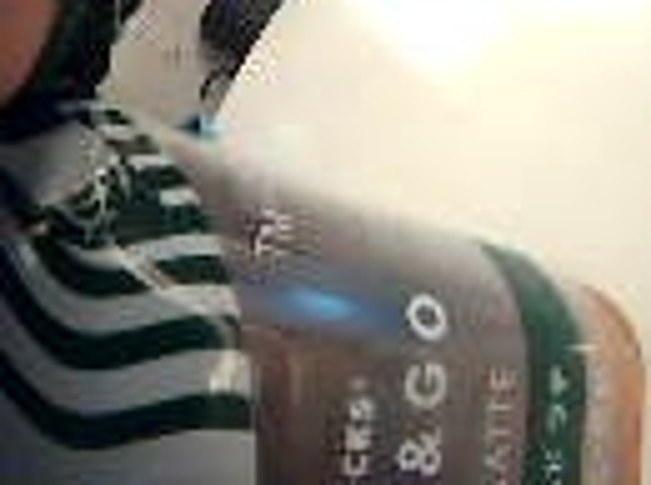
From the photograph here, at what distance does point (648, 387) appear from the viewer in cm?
8.8

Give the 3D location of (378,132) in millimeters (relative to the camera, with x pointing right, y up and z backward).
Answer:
(32, 73, -248)

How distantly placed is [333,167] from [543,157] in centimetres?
17.1

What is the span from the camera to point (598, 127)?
0.392 feet

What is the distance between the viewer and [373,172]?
241 millimetres

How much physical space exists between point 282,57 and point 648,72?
0.45m

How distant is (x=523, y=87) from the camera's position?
0.16 metres

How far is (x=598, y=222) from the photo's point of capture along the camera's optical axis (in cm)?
11.3

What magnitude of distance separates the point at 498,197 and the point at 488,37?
0.11m

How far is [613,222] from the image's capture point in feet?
0.35

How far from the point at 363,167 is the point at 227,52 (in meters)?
1.58

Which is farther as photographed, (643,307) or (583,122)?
(583,122)

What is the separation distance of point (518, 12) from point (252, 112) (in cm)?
37.9

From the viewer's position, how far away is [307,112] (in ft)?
1.15

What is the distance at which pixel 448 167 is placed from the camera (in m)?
0.19

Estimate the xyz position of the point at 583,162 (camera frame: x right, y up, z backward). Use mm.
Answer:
(99, 31, -122)

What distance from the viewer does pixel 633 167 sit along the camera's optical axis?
4.11 inches

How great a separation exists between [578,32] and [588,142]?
68 mm

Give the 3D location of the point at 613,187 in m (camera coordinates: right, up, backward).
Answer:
(0.104, 0.018, -0.110)
